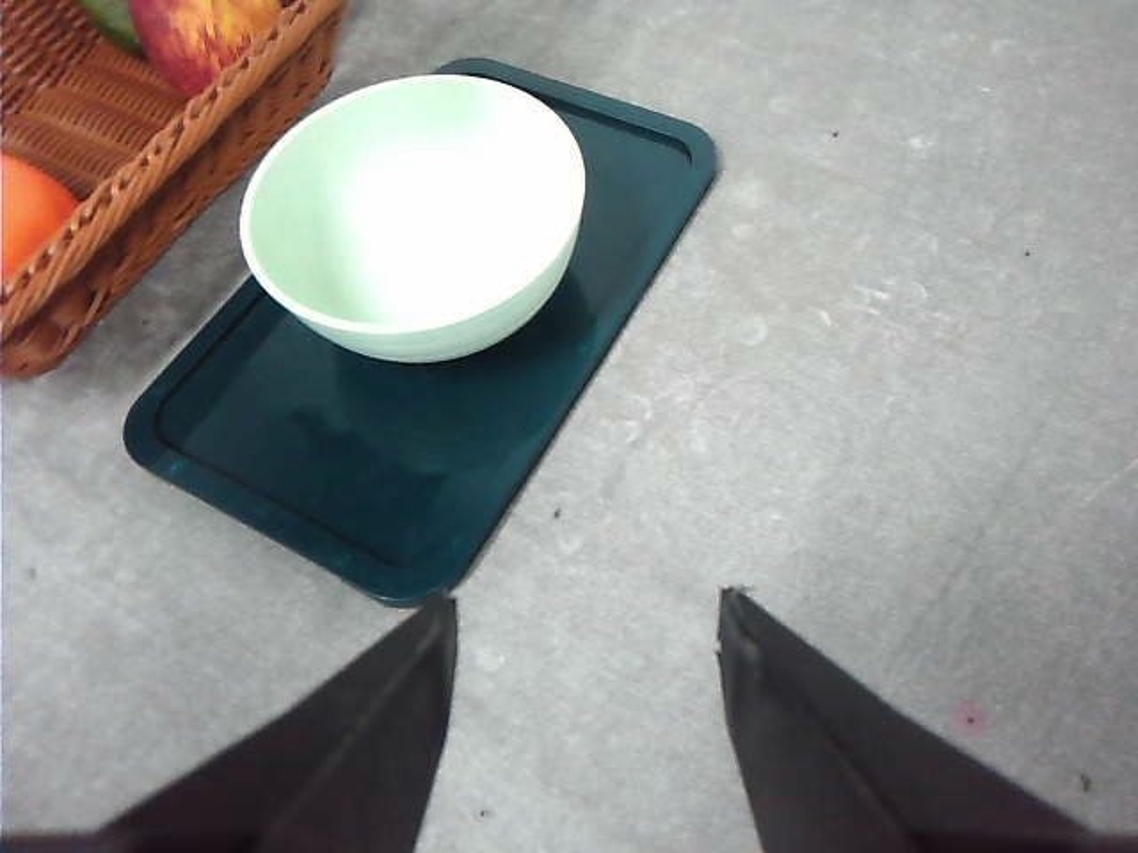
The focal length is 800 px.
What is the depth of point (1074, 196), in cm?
37.0
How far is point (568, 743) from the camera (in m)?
0.271
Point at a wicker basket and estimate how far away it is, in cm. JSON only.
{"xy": [148, 155], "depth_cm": 32.9}
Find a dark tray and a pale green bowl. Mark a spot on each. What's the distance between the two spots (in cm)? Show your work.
Dark tray: at (381, 470), depth: about 32.0 cm
Pale green bowl: at (413, 214), depth: about 36.4 cm
Gap in the image plane: about 11.3 cm
Depth gap = 36.4 - 32.0 = 4.4 cm
Total distance = sqrt(gap in the image plane^2 + depth gap^2) = sqrt(11.3^2 + 4.4^2) = 12.1 cm
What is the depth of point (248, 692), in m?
0.285
